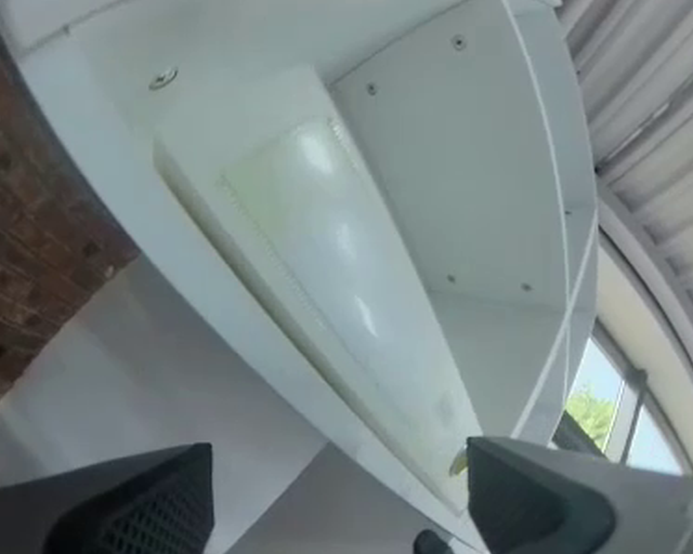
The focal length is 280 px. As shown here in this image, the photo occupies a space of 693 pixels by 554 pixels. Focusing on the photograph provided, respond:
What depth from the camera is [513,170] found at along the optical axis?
26.9 cm

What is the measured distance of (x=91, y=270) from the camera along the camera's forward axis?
0.524m

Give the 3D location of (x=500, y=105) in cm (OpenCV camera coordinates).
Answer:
(15.0, -16.8, 23.4)

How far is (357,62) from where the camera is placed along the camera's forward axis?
0.889ft

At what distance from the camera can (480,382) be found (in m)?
0.315

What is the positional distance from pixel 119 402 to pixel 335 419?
0.688m

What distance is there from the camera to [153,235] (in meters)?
0.067

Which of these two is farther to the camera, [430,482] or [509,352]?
[509,352]

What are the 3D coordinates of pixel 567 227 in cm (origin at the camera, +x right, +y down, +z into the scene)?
(41.6, -9.8, 45.3)

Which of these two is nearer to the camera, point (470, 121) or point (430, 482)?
point (430, 482)

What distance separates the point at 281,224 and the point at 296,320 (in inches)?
1.21

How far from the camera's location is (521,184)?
27.4 cm

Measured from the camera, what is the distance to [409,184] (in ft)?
1.249

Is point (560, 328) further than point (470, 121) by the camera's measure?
Yes

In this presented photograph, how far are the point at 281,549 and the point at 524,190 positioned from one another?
1.690 ft

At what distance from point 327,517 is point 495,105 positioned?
493 mm

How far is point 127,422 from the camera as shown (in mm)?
479

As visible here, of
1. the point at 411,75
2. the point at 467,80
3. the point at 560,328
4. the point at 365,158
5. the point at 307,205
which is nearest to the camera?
the point at 307,205

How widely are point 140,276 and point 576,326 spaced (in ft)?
3.598

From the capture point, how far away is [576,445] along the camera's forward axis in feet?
2.872

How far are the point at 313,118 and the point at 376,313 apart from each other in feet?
0.231

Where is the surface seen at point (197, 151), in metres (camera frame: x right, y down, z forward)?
(-0.040, -0.035, 0.068)

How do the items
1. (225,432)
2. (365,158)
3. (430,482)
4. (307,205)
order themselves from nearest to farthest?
(307,205)
(430,482)
(365,158)
(225,432)
